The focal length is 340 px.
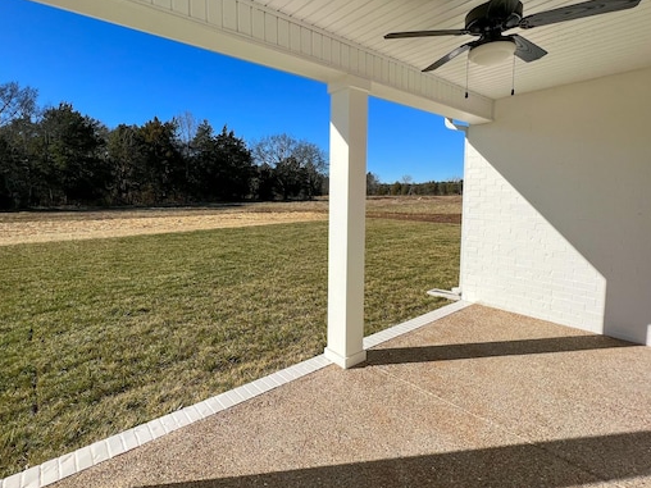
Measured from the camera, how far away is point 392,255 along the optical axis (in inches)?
303

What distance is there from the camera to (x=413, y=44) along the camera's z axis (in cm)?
239

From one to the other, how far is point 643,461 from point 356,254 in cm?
189

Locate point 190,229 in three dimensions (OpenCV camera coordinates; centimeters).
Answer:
(-467, -53, 1129)

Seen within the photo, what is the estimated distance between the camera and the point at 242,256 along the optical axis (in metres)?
7.35

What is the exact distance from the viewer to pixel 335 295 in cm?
275

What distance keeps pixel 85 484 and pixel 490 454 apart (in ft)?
6.64

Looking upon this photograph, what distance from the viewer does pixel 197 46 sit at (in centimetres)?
194

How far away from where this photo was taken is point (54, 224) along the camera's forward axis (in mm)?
10098

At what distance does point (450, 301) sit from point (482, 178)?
163cm

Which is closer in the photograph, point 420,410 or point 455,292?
point 420,410

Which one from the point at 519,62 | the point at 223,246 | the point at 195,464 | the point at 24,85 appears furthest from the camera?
the point at 24,85

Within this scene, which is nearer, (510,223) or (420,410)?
(420,410)

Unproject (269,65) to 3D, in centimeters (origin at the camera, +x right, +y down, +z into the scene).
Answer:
(-40, -126, 226)

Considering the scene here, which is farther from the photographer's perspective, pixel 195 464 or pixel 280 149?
pixel 280 149

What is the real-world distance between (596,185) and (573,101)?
0.87m

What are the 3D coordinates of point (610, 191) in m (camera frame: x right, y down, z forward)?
(2.72, -0.52, 3.38)

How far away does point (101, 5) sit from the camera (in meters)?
1.45

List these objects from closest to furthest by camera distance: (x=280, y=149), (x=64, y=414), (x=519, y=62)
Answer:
(x=64, y=414)
(x=519, y=62)
(x=280, y=149)

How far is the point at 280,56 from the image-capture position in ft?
6.82

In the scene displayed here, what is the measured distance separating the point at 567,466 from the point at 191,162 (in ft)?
54.5

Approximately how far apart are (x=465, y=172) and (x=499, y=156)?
1.41ft

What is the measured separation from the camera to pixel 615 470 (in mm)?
1871
